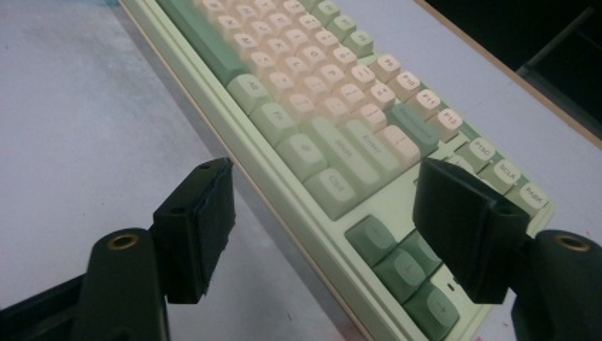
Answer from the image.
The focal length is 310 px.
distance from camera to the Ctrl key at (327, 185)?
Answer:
14cm
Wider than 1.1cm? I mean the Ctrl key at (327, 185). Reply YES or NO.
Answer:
YES
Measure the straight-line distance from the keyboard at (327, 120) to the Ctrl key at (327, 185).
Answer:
4cm
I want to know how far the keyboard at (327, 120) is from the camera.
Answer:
17cm
